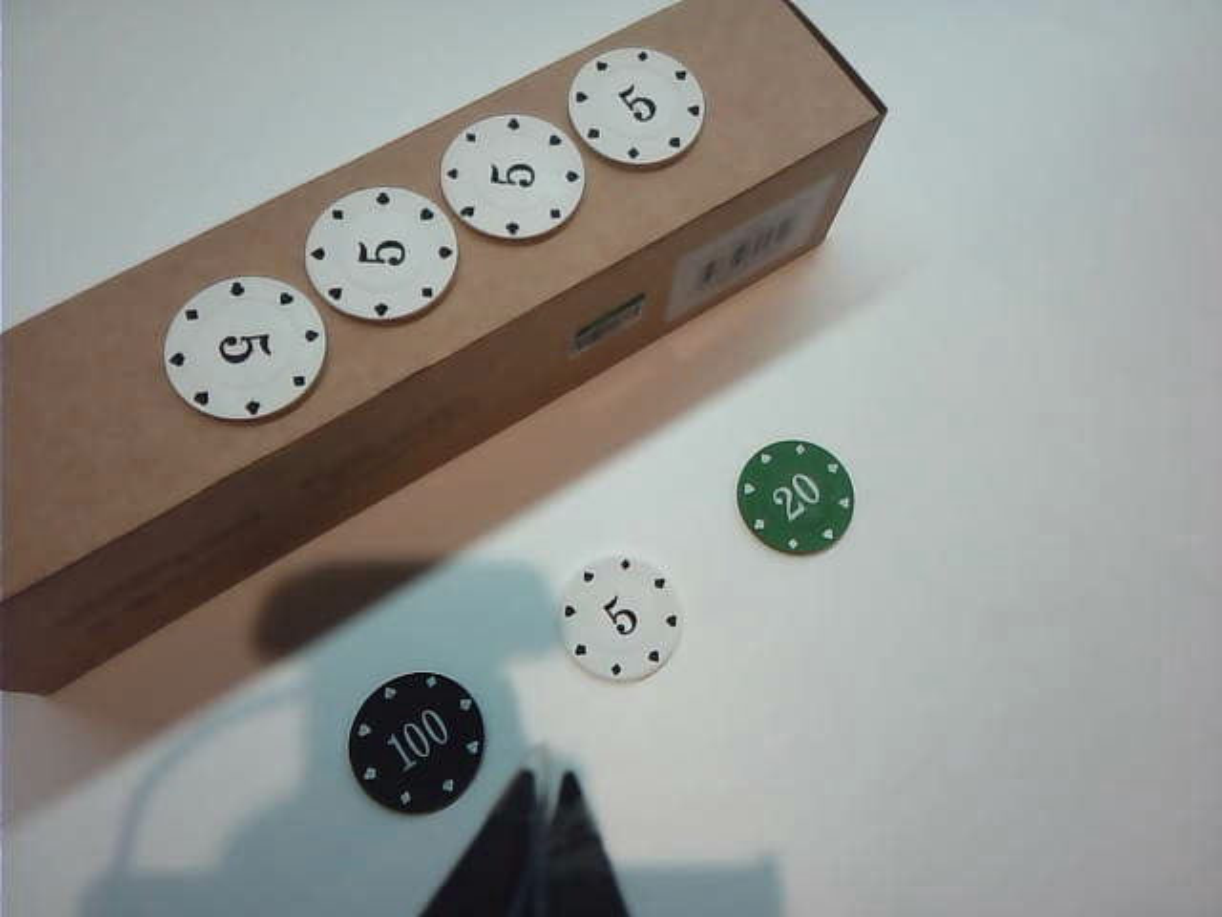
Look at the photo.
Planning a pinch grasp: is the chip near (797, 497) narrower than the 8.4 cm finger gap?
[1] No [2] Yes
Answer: 2
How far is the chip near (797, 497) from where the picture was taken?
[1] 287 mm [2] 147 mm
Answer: 1
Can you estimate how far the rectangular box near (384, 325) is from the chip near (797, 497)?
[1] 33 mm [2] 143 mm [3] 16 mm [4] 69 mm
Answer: 2
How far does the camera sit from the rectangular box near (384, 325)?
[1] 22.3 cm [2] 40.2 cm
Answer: 1
